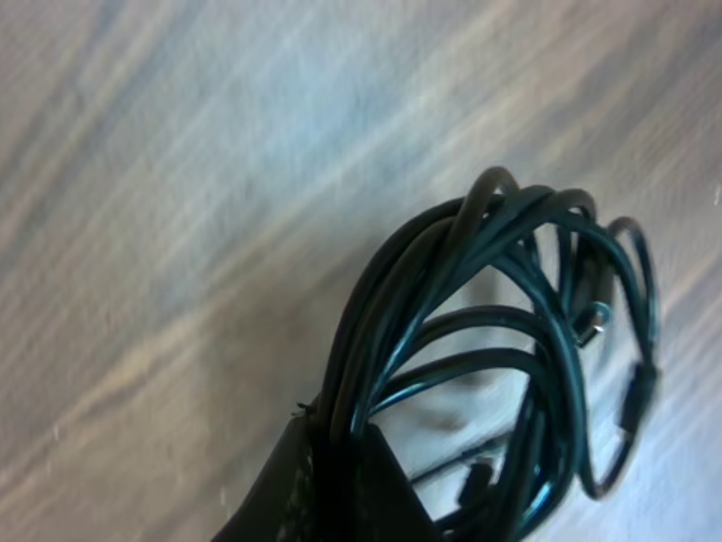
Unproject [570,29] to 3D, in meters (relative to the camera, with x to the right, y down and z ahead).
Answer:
(0.099, -0.114, 0.233)

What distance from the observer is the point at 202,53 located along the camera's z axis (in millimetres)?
222

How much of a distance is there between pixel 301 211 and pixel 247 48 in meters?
0.078

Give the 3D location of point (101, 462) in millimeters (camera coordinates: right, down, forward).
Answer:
(-130, 96, 239)

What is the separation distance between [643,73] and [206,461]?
0.286 meters

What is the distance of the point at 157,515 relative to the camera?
0.801 ft

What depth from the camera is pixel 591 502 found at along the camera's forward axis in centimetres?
26.1

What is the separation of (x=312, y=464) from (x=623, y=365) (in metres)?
0.223

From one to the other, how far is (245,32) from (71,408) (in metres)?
0.200

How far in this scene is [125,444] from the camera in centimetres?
23.9

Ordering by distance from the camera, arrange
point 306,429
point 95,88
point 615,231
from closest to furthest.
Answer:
point 306,429 < point 95,88 < point 615,231

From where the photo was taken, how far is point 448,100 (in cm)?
23.2

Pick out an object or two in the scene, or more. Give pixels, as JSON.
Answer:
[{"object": "cables", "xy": [507, 347]}]

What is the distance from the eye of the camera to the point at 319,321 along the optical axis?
0.239 metres

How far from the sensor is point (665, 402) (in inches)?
10.12

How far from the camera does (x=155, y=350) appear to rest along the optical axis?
0.235 m

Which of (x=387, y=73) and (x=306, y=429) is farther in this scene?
(x=387, y=73)

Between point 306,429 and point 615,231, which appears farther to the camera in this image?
point 615,231
